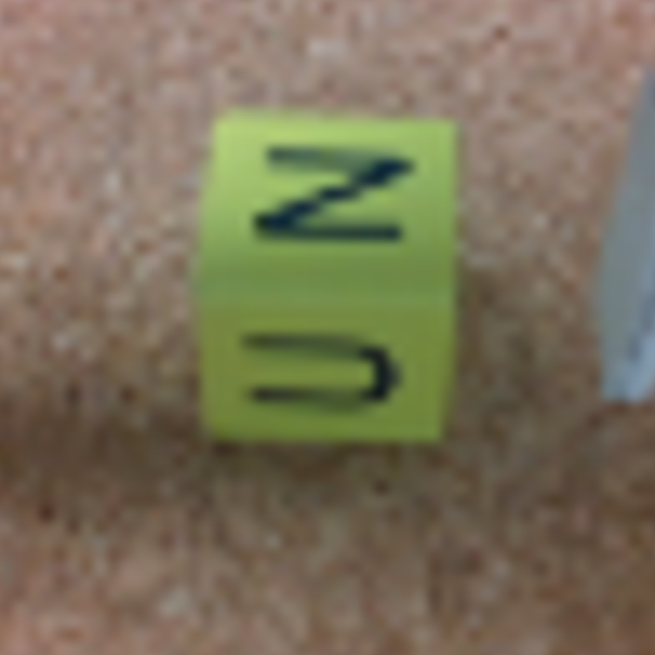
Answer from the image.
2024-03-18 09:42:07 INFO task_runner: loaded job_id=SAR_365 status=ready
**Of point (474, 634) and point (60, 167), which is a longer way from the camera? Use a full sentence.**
Given point (474, 634) and point (60, 167), the farther one from the lens is point (60, 167).

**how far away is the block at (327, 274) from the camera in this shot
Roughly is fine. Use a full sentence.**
The camera is separated from the block at (327, 274) by 18 cm.

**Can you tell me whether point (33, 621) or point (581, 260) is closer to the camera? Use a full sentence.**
Looking at point (33, 621) and point (581, 260), the camera sits closer to point (33, 621).

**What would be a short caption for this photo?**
Yellow-green letter block on a brown surface

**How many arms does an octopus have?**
Eight

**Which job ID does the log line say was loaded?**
SAR_365

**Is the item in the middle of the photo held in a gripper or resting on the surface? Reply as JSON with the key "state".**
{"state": "resting on the surface"}

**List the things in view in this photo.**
Yellow-green block with letters, part of a grey object, speckled brown surface

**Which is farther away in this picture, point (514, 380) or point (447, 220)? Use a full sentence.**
Between point (514, 380) and point (447, 220), the more distant from the lens is point (514, 380).

